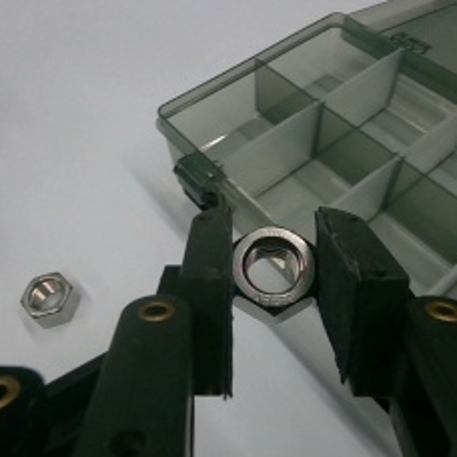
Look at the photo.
Q1. teleop here, will the steel nut fit between the pads at 4.3 cm open?
A1. yes

